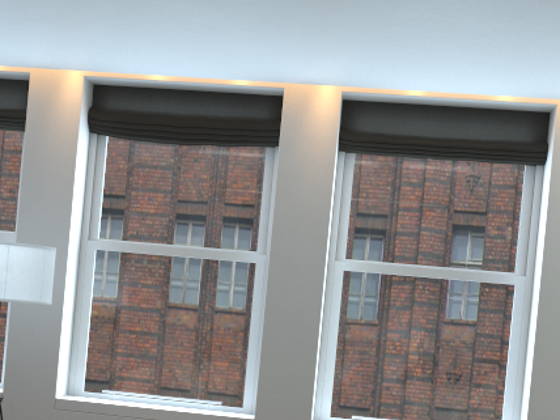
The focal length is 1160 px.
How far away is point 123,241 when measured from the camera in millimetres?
8606

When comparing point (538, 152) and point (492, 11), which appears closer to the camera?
point (492, 11)

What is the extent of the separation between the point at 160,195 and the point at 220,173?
48 cm

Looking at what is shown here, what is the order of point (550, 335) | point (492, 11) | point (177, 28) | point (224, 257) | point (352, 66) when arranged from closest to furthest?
1. point (492, 11)
2. point (177, 28)
3. point (352, 66)
4. point (550, 335)
5. point (224, 257)

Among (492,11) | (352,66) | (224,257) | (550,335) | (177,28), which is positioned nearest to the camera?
(492,11)

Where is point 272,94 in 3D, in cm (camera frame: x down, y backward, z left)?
(-82, -852, 6)

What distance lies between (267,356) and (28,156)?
2.25 meters

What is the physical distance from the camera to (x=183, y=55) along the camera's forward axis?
291 inches

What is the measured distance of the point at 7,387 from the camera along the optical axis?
820 centimetres

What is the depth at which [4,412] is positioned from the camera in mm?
8191

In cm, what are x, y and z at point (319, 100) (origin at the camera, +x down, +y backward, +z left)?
(-76, -823, -27)

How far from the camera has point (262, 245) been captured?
8.53 m

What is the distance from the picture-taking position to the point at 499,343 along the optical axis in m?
8.32

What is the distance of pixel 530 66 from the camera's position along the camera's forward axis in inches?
275

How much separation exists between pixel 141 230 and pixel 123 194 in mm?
309

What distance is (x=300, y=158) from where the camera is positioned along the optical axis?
323 inches

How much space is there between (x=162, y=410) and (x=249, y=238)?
141 centimetres

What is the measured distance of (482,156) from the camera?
8.34 m

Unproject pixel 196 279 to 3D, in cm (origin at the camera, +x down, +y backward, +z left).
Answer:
(51, -851, 61)

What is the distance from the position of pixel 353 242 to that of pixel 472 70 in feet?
5.86

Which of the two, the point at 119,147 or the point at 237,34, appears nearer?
the point at 237,34

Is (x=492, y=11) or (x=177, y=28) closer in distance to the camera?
(x=492, y=11)

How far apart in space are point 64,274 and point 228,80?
5.91 ft
